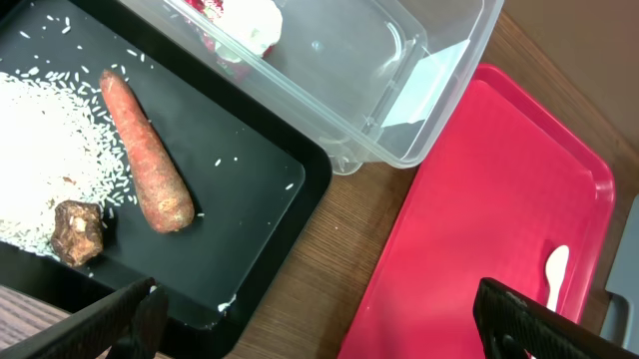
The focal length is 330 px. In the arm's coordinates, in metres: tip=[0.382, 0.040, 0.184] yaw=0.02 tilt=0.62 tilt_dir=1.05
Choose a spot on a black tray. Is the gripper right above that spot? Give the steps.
Black tray: pixel (214, 260)
Where the gripper would land: (239, 232)
Offset right in the image ≈ -0.020 m
Offset up in the image ≈ -0.024 m
Image right, in the arm's axes = (cos(yaw), sin(yaw)) = (cos(0.02), sin(0.02)) = (1.000, 0.020)
Image up, in the arm's axes = (-sin(yaw), cos(yaw)) = (-0.020, 1.000)
Move = offset right × image right + offset up × image up = -0.020 × (1.000, 0.020) + (-0.024) × (-0.020, 1.000) = (-0.020, -0.024) m
New position = tip + move = (0.382, 0.040) + (-0.020, -0.024) = (0.362, 0.016) m
Length of the move = √((-0.020)² + (-0.024)²) = 0.031 m
Lined up (within 0.02 m)? 0.031 ≥ 0.02, so no
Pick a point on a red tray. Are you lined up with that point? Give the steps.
Red tray: pixel (511, 197)
Where the gripper would land: (239, 232)
Offset right in the image ≈ 0.321 m
Offset up in the image ≈ 0.034 m
Image right, in the arm's axes = (cos(yaw), sin(yaw)) = (cos(0.02), sin(0.02)) = (1.000, 0.020)
Image up, in the arm's axes = (-sin(yaw), cos(yaw)) = (-0.020, 1.000)
Move = offset right × image right + offset up × image up = 0.321 × (1.000, 0.020) + 0.034 × (-0.020, 1.000) = (0.320, 0.040) m
New position = tip + move = (0.382, 0.040) + (0.320, 0.040) = (0.702, 0.080) m
Length of the move = √(0.320² + 0.040²) = 0.322 m
Lined up (within 0.02 m)? 0.322 ≥ 0.02, so no
